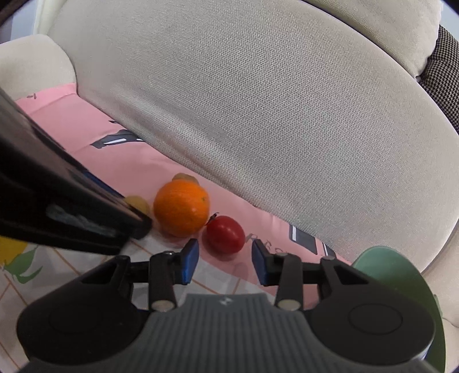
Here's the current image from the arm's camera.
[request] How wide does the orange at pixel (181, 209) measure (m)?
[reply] 0.046
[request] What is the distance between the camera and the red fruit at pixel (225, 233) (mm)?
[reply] 171
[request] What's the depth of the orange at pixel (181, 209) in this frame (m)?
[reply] 0.152
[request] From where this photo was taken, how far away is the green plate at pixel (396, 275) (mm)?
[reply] 152
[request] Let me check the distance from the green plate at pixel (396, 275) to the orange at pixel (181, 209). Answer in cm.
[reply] 21.2
